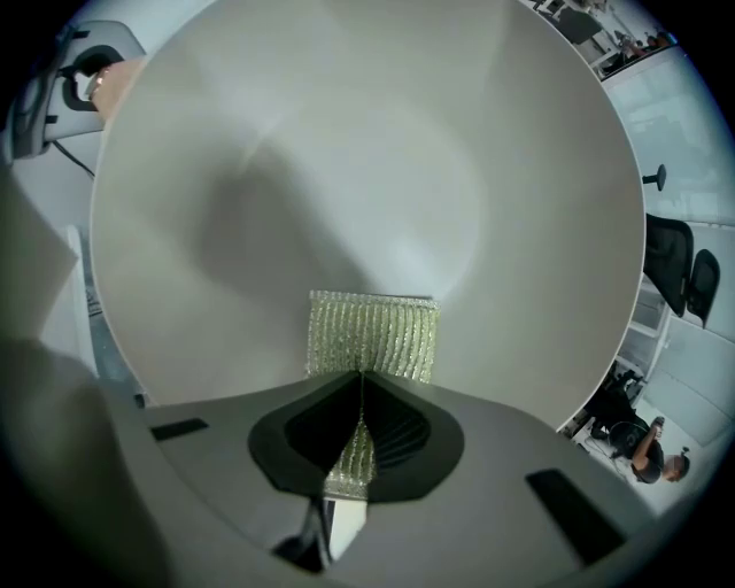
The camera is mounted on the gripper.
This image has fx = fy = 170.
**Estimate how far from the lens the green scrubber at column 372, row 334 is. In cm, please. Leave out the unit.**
11.9

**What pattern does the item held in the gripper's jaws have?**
Sparkly parallel ridges

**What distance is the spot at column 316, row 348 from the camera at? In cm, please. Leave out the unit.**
12.0

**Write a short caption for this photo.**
A gripper holds a ribbed, glittery item over a large round pale surface in a room with people in the background.

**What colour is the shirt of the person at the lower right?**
The person's shirt is black.

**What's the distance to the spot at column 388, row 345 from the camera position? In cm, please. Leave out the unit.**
11.8

